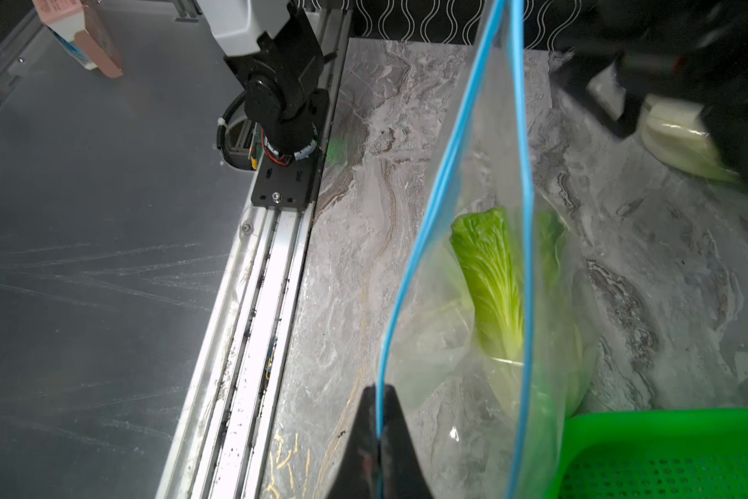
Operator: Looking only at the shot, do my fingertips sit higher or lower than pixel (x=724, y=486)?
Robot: higher
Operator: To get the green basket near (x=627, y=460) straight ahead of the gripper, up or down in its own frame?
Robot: down
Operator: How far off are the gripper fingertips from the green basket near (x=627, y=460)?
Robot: 12.4 inches
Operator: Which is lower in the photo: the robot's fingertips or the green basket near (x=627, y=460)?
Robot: the green basket near (x=627, y=460)
